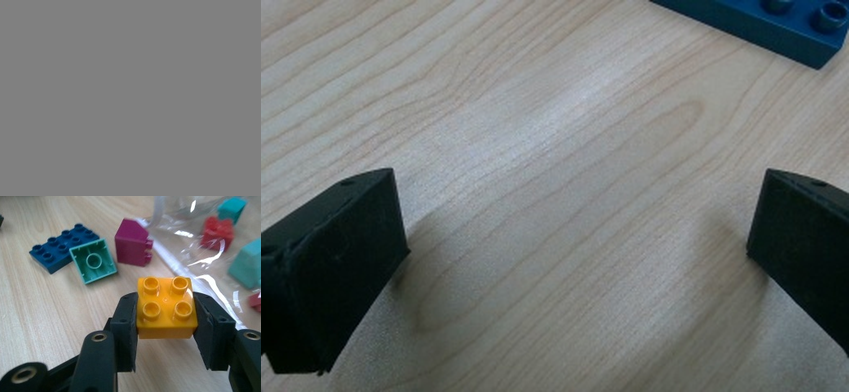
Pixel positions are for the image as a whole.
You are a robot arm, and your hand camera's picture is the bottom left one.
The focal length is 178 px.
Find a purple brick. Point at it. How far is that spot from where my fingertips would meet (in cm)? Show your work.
Where the fingertips would meet: pixel (164, 304), depth ≈ 11.2 cm
Purple brick: pixel (131, 242), depth ≈ 16.1 cm
Forward = object depth − fingertip depth = 16.1 − 11.2 = 4.9 cm
Right of the fingertips ≈ -2.6 cm
Down from the fingertips ≈ -5.4 cm
Total distance = √(forward² + right² + down²) = √(4.9² + (-2.6)² + (-5.4)²) = 7.7 cm
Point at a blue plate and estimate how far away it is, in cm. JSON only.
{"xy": [61, 247], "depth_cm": 17.3}
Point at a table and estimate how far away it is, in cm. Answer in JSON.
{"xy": [27, 318], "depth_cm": 14.1}
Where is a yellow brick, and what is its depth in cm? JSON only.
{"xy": [165, 307], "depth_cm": 9.4}
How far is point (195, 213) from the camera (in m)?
0.237
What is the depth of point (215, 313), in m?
0.076
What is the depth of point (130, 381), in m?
0.120
